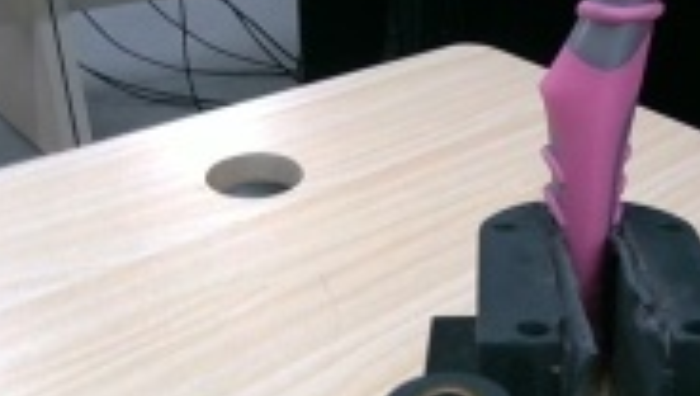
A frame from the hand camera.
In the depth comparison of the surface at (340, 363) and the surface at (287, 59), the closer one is the surface at (340, 363).
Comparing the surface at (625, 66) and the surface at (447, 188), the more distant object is the surface at (447, 188).
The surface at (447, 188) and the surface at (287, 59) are 159.7cm apart.
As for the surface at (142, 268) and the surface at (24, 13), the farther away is the surface at (24, 13).
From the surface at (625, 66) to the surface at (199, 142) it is 41.4cm.
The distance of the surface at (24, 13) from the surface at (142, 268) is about 129.8cm.
